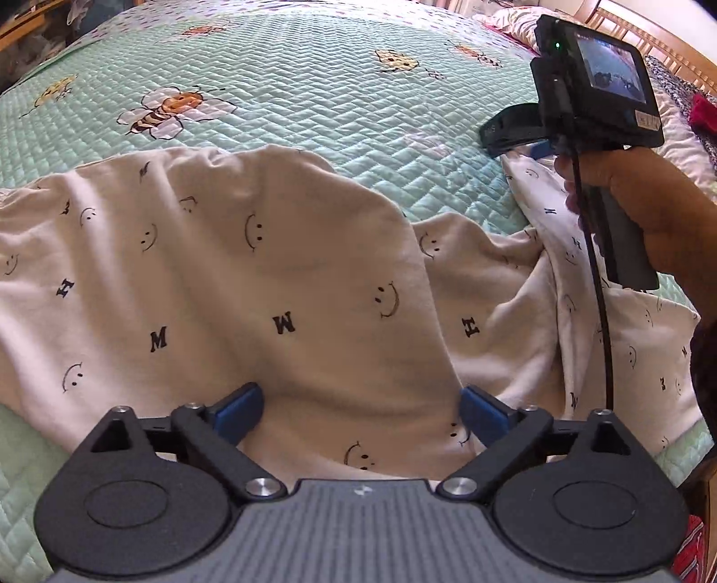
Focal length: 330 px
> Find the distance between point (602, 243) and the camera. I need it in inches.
6.9
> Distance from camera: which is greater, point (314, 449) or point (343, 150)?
point (343, 150)
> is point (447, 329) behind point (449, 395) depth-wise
yes
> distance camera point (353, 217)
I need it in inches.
6.7
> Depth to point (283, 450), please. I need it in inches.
5.4
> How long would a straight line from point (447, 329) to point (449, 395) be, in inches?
1.7
